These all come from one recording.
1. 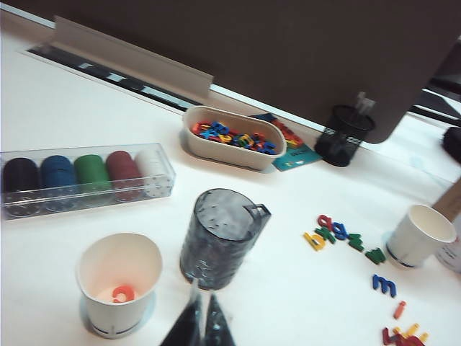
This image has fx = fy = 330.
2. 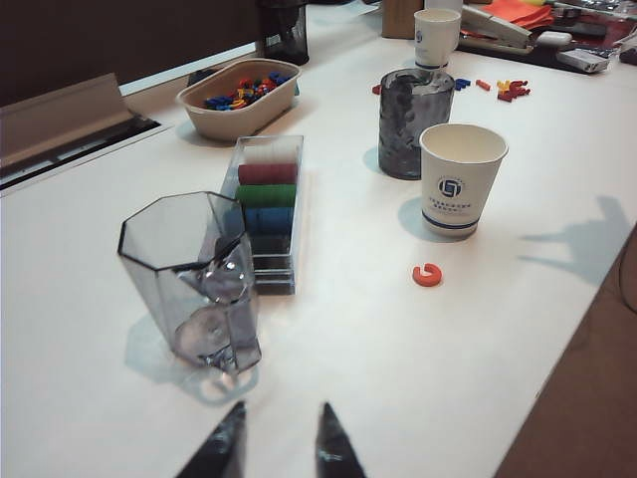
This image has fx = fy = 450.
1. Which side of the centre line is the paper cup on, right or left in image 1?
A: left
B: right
A
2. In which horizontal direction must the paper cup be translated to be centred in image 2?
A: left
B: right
A
